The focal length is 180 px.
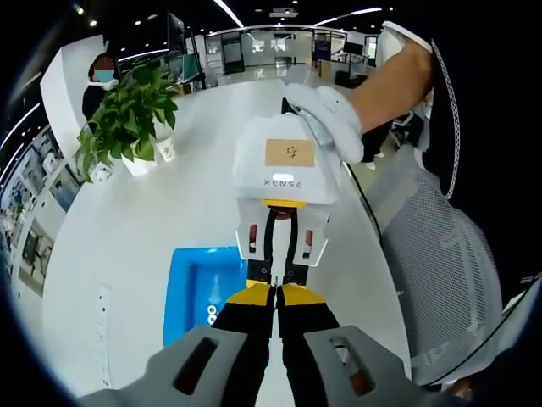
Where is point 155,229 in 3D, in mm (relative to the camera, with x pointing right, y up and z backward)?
(-271, -56, -341)

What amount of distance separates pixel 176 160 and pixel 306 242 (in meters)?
0.53

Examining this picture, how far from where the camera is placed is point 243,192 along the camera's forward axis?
0.316ft

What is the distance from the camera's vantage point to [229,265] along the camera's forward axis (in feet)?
0.92

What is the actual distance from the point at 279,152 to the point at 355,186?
0.36 metres

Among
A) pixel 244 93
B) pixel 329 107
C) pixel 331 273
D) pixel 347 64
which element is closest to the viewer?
pixel 329 107

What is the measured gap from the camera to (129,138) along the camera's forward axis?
1.168ft

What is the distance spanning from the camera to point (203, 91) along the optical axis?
4.093 ft

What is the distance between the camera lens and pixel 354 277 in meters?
0.26

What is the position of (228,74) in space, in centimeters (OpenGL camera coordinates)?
(-139.7, 395.0, -423.5)

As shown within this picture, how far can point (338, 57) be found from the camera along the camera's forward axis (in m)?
3.62

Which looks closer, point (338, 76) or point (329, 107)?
point (329, 107)

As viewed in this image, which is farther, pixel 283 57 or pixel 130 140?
pixel 283 57

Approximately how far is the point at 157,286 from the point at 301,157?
1.099 ft

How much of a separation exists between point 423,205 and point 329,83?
5.05 m

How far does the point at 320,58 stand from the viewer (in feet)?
12.45

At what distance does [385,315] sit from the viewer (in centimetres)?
20.6

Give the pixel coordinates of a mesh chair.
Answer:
(433, 271)
